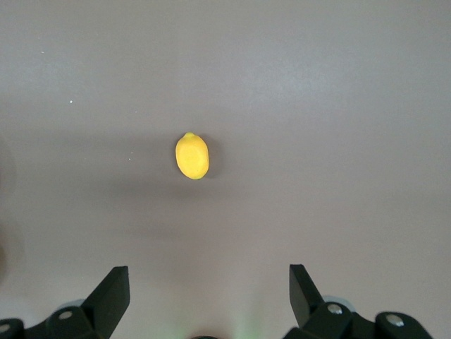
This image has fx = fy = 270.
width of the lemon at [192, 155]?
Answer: Around 6.4cm.
